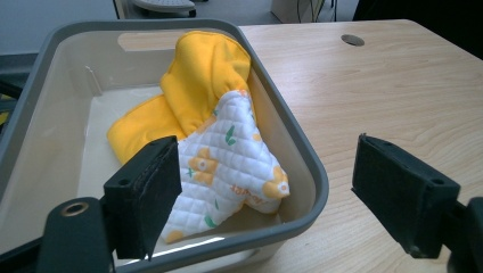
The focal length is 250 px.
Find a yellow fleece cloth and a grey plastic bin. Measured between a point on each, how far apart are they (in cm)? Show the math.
Yellow fleece cloth: pixel (209, 71), depth: about 20.8 cm
Grey plastic bin: pixel (96, 74), depth: about 29.8 cm
Difference across the image: about 15.0 cm
Depth difference = 29.8 - 20.8 = 9.0 cm
Total distance = sqrt(difference across the image^2 + depth difference^2) = sqrt(15.0^2 + 9.0^2) = 17.5 cm
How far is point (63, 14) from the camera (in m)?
1.158
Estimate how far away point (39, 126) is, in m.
0.183
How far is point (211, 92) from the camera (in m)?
0.204
